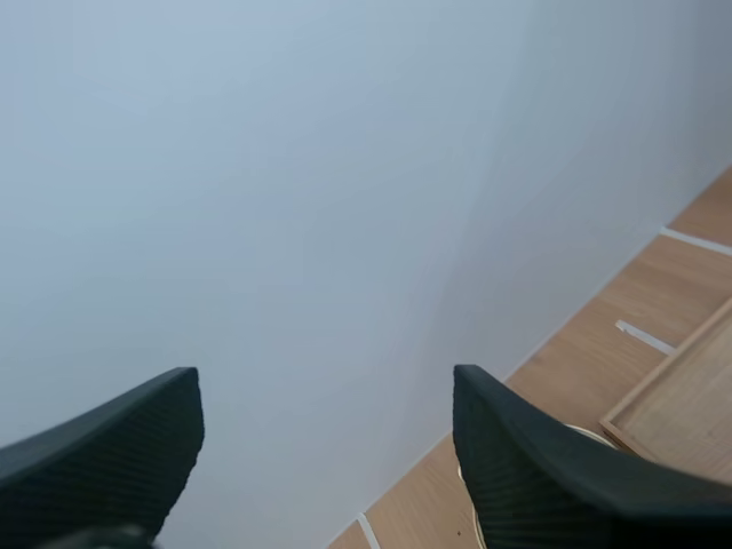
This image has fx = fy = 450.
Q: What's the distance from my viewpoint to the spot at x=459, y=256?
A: 526mm
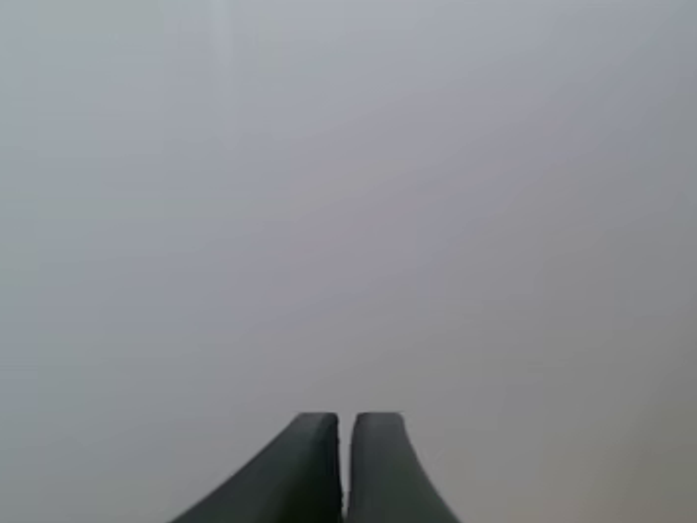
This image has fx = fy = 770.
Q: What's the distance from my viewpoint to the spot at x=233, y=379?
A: 640mm
